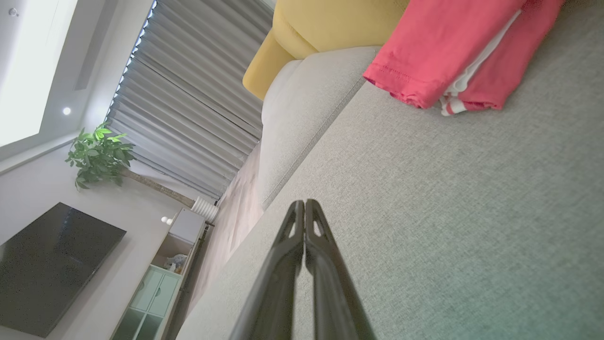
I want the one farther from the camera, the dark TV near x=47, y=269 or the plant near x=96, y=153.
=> the plant
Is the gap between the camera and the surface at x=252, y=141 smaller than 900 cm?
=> yep
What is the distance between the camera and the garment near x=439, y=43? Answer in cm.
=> 19.8 cm
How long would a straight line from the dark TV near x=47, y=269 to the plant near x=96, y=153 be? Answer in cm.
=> 143.2 cm
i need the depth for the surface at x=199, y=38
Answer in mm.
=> 3024 mm
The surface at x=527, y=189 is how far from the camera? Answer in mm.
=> 122 mm
